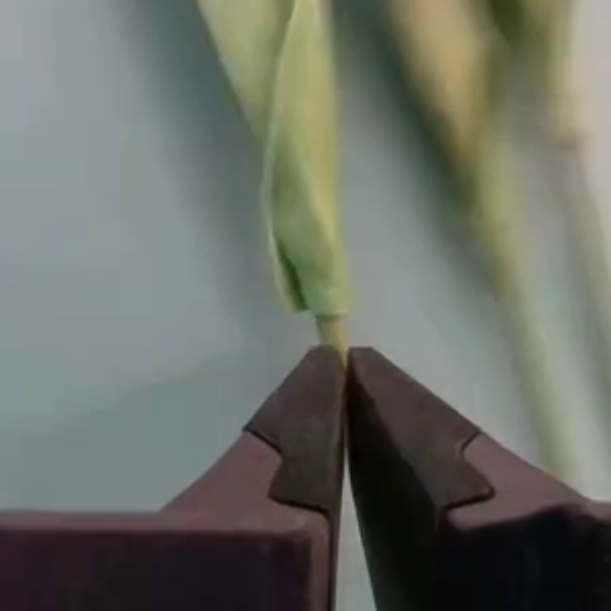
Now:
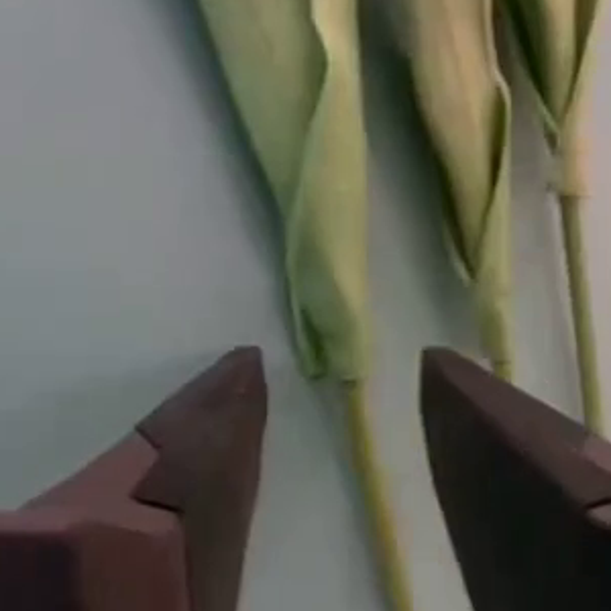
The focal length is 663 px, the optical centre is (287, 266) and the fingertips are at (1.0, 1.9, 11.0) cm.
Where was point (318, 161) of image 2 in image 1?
[289, 89]
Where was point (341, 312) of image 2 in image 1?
[317, 241]
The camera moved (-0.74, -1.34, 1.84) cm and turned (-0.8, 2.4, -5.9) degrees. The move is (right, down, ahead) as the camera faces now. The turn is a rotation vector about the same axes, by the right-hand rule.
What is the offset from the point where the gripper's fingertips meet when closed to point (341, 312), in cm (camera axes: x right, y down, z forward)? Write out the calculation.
Same point in image 1: (317, 241)
Lens distortion: small
With the camera's turn undone = (317, 241) rotated by (0.8, -2.4, 5.9) degrees = (292, 234)
Shift in y = 234 − 312 = -78 px
Pixels from centre = 234 − 266 = -32 px
Depth = (focal length × move down − pixels from centre × move ahead) / shift = (663 × (-1.34) − (-32) × 1.84) / (-78) = (-888.42 − (-58.88)) / (-78) = -829.54 / (-78) = 10.6 cm
Right of the camera = (x − centre x) × depth / focal length = (341 − 287) × 10.6 / 663 = 0.9 cm
Down from the camera = (y − centre y) × depth / focal length = (312 − 266) × 10.6 / 663 = 0.7 cm
Offset = (right, down, depth) − fingertips = (0.9, 0.7, 10.6) − (1.0, 1.9, 11.0) = (-0.1, -1.2, -0.4) cm
Between the fingers? maybe
